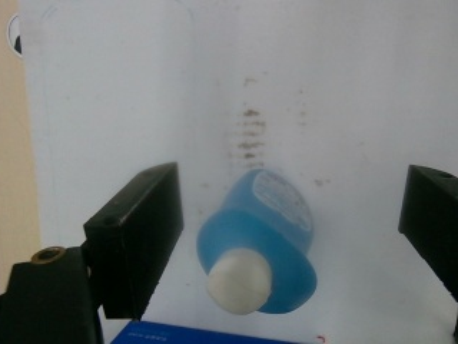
Does the white cap at (241, 273) measure wider than 8cm?
1. No 2. Yes
1. No
Camera directions only: what left/right, up/down and forward/back move takes the bottle at (255, 237) to the white cap at (241, 273)?
Left: 0.7cm; down: 1.3cm; back: 2.5cm
